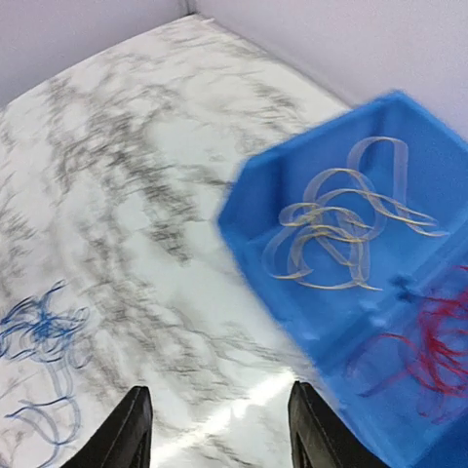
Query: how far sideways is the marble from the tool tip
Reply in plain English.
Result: The lateral move that lines the hand up with the marble is 166 millimetres to the left.
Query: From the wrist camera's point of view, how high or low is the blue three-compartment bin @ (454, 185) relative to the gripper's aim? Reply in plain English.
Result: In the tool frame, the up-or-down offset from the tool line to the blue three-compartment bin is 8 millimetres up.
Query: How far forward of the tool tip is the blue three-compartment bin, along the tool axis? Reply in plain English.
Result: The remaining forward travel before the fingers are even with the blue three-compartment bin is 207 millimetres.
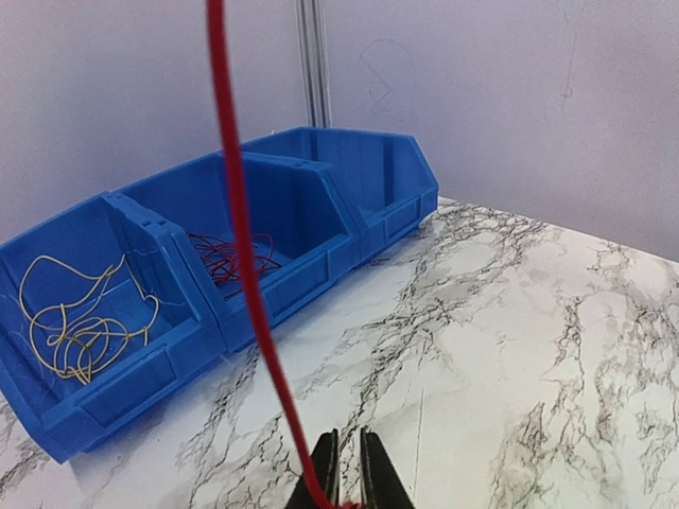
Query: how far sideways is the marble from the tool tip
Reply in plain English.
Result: The lateral move that lines the hand up with the marble is 124 millimetres to the right.
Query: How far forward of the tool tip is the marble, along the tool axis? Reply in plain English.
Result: The remaining forward travel before the fingers are even with the marble is 149 millimetres.
